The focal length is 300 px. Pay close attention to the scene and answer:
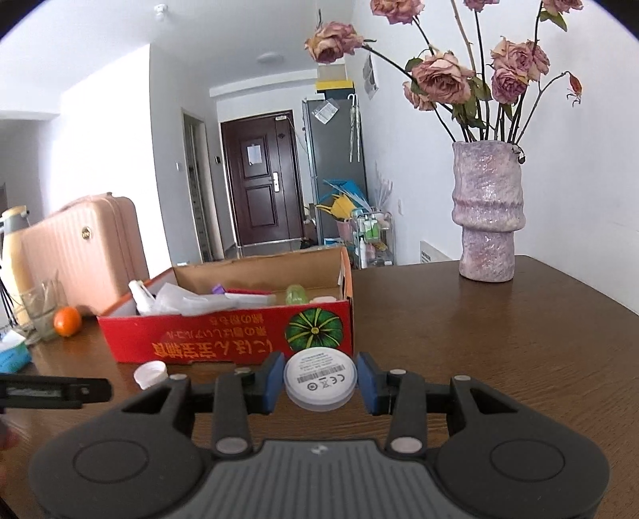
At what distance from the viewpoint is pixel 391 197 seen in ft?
6.46

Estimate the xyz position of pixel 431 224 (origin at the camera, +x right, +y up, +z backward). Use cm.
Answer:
(51.4, 30.1, -130.4)

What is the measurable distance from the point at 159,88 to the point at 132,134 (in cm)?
60.8

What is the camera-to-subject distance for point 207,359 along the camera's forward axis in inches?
12.53

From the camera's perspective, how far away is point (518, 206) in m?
0.40

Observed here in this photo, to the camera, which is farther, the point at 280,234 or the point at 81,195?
the point at 280,234

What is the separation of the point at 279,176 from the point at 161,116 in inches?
91.94

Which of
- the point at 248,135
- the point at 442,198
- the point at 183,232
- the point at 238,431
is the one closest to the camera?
the point at 238,431

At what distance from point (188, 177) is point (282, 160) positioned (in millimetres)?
1697

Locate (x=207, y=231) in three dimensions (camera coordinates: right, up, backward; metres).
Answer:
(-1.562, 0.785, -3.836)

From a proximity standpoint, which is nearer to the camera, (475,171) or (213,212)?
(475,171)

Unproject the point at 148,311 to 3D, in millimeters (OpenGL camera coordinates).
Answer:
(-246, -32, -373)

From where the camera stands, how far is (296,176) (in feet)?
14.68

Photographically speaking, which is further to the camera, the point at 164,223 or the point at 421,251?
the point at 164,223

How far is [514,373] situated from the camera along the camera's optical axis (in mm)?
244

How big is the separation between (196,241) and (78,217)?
10.388 feet

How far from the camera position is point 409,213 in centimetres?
161.4

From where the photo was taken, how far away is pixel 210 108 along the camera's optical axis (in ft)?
12.46

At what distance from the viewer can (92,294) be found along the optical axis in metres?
0.47

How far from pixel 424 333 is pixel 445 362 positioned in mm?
64

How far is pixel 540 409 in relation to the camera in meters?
0.19

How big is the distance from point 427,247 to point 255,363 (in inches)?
48.50

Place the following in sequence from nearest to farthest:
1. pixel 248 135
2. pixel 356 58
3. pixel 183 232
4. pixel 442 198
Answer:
pixel 442 198
pixel 356 58
pixel 183 232
pixel 248 135
